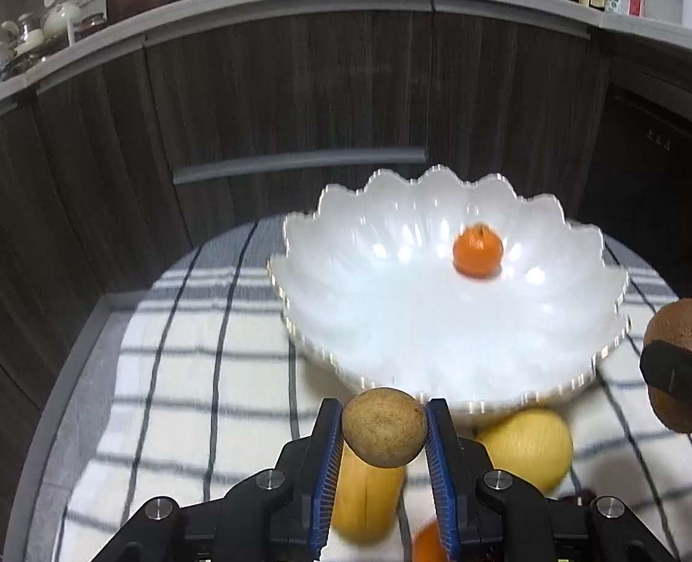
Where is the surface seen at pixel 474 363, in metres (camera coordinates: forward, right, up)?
(0.263, 0.095, -0.061)

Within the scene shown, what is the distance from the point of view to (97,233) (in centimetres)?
87.6

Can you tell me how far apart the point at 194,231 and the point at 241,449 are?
77.6cm

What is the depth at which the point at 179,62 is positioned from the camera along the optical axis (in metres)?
0.629

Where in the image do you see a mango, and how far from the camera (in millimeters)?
(367, 501), 172 millimeters

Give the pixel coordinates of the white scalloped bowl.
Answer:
[400, 321]

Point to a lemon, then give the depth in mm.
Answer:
(526, 449), 165 mm

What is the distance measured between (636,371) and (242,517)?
324 millimetres

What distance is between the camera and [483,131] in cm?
73.5

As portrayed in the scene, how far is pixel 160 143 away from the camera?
0.742m

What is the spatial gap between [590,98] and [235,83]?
77.0 centimetres

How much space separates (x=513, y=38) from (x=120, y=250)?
3.560 feet

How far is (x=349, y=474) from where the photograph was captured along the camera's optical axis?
0.181 meters

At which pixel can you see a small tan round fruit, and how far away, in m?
(385, 435), 0.101 m

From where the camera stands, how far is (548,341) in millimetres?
267

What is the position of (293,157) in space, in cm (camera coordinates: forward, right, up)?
(78.7, -11.7, 26.9)

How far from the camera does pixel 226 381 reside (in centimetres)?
27.2

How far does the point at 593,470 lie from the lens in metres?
0.188

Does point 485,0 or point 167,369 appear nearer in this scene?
point 167,369

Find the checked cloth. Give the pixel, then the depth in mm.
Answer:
(192, 388), 268 mm

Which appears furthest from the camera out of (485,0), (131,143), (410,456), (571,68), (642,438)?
(131,143)

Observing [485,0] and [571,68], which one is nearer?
[485,0]
